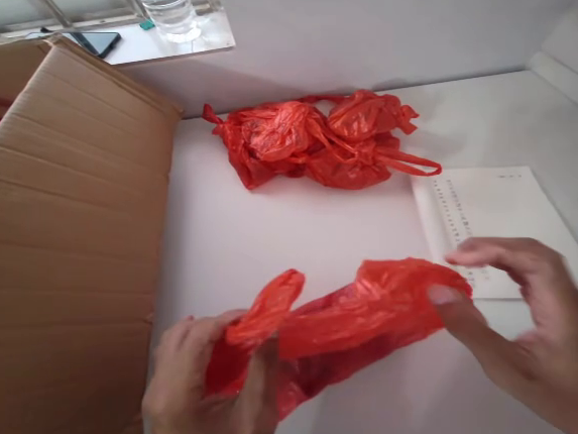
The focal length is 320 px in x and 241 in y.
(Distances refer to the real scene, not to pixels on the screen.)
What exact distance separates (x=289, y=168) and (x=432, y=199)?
0.20 meters

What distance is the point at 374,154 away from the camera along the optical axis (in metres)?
0.41

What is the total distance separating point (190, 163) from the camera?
0.52 meters

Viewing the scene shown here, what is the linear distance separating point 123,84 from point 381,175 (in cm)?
38.7

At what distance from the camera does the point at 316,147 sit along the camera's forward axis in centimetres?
42.5

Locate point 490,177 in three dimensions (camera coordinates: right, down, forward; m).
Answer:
(0.281, -0.074, 0.444)

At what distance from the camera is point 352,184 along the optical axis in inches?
17.30

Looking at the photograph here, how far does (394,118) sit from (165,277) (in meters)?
0.42

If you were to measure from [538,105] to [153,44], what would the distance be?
64.8 cm

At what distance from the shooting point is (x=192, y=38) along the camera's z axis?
416mm

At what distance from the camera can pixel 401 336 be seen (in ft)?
1.19

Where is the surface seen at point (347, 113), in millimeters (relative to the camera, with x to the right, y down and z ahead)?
(82, -187, 413)

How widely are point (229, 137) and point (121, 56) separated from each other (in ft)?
0.74

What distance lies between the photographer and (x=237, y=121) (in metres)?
0.47

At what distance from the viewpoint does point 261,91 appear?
0.51m

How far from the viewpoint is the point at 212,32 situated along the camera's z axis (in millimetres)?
418

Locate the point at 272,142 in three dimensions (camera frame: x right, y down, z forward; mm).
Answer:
(-23, -133, 416)
